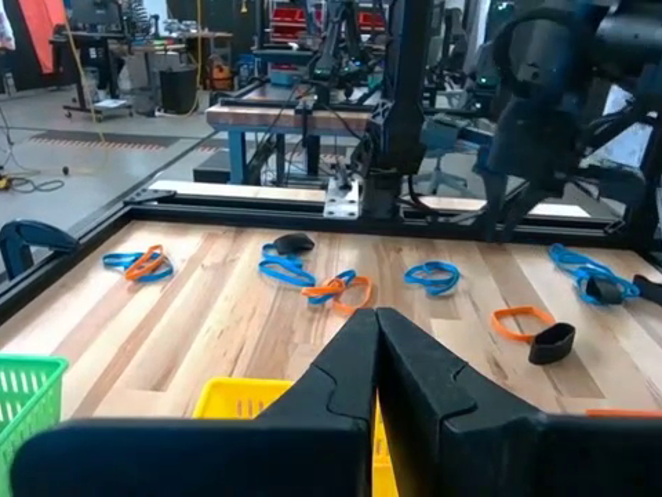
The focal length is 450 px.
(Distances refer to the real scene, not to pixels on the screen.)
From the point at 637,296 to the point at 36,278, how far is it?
2.174 feet

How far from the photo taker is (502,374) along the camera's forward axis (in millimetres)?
380

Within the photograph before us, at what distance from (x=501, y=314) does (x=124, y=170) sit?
3852 mm

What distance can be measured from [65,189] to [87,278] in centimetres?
334.0

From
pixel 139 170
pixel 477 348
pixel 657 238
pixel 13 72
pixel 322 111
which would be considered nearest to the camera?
pixel 477 348

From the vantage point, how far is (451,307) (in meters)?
0.474

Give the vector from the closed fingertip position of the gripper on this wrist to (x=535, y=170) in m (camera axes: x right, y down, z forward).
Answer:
(0.142, -0.079, 0.224)

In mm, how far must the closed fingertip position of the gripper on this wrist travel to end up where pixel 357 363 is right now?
36

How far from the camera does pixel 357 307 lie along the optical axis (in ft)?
1.531

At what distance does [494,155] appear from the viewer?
0.338 m

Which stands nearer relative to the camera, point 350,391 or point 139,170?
point 350,391

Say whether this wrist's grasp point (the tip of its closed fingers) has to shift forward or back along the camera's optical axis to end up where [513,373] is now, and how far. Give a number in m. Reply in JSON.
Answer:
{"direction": "forward", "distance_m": 0.273}

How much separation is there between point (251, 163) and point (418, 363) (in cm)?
192.8

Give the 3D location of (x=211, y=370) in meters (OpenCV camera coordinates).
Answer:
(-0.100, 0.103, 0.376)

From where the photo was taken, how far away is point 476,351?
1.341 feet

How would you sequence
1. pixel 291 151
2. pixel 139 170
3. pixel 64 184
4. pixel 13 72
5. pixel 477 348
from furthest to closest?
pixel 13 72, pixel 139 170, pixel 64 184, pixel 291 151, pixel 477 348

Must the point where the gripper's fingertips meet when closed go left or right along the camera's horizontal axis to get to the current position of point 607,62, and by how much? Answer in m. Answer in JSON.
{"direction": "right", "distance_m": 0.178}

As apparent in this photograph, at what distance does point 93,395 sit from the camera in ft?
1.135

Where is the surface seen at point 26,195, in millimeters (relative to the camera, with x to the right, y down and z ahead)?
(-2193, -382, 3234)

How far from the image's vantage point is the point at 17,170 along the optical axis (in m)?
3.646

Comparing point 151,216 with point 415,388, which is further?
point 151,216

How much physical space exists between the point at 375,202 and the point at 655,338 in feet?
1.186

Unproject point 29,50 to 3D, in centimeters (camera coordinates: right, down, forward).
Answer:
(-324.5, -213.1, 483.5)

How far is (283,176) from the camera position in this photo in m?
2.485

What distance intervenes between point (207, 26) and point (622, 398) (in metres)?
5.312

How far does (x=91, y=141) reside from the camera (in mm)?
4432
